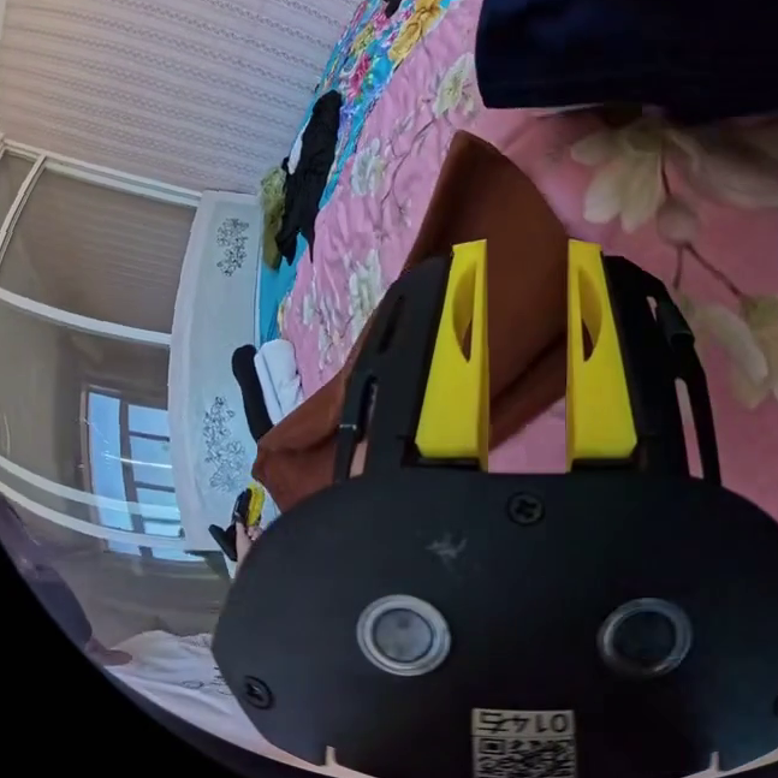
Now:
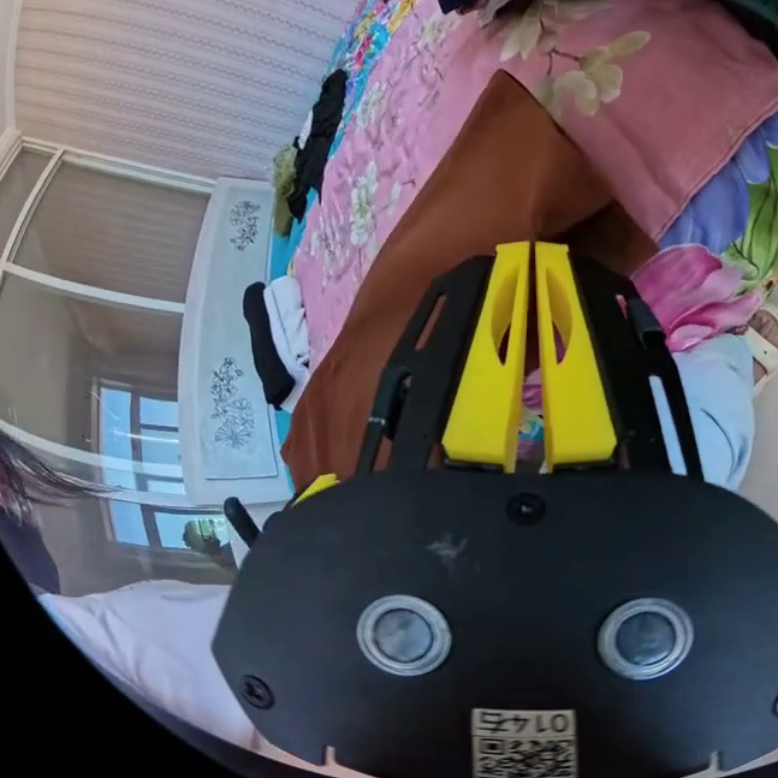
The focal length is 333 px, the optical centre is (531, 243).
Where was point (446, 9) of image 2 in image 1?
[497, 97]
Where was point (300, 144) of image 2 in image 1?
[289, 169]
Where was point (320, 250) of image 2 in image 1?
[314, 322]
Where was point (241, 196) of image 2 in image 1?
[228, 212]
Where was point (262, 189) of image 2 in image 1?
[250, 204]
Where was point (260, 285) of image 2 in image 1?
[250, 349]
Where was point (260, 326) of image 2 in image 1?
[252, 392]
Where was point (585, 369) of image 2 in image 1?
moved
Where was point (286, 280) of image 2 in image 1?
[279, 344]
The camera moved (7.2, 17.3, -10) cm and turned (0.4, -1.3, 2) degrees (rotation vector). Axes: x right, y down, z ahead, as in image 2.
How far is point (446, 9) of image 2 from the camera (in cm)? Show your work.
Same point in image 1: (497, 97)
Lens distortion: too large to triangulate
Depth ≈ 32.0 cm
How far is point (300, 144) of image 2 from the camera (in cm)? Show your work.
Same point in image 1: (289, 169)
Lens distortion: too large to triangulate
Depth ≈ 120.3 cm
